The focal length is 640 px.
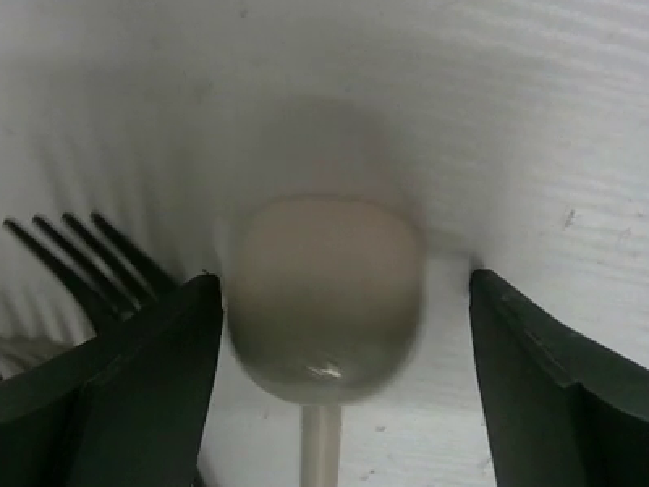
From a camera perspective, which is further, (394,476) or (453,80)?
(394,476)

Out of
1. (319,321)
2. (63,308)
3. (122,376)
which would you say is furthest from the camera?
(63,308)

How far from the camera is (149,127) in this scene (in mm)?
133

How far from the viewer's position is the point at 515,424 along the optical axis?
0.105 m

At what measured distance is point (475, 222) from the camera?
0.454 ft

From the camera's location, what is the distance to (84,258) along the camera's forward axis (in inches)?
5.92

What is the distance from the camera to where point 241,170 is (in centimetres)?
13.7

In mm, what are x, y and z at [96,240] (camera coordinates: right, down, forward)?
(-51, -1, 148)

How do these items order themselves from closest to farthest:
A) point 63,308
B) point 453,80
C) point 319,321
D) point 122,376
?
point 122,376 → point 453,80 → point 319,321 → point 63,308

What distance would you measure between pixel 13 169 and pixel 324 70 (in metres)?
0.072

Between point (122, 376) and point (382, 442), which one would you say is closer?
point (122, 376)

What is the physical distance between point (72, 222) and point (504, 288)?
95 millimetres

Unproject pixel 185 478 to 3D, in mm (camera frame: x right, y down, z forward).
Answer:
(-26, 44, 125)

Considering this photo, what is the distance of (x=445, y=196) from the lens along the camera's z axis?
0.136m

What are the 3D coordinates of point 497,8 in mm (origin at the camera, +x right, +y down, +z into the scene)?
(32, -43, 113)

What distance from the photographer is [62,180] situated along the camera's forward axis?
14.2 centimetres

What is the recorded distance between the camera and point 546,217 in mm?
136

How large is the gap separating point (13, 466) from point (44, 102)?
8.7 centimetres

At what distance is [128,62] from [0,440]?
8.2 centimetres

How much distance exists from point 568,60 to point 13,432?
10.6cm

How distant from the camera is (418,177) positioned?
0.133m

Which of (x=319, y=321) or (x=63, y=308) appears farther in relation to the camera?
(x=63, y=308)

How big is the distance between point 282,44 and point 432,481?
134 mm
